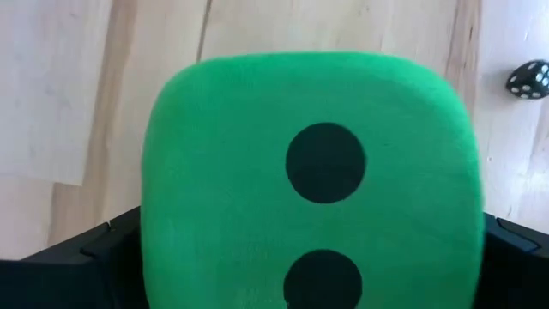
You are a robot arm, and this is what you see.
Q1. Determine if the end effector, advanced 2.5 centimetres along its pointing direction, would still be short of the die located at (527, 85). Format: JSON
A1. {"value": true}

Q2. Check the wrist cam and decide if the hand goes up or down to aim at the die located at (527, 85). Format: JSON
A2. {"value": "up"}

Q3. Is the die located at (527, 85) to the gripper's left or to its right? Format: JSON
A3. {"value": "right"}

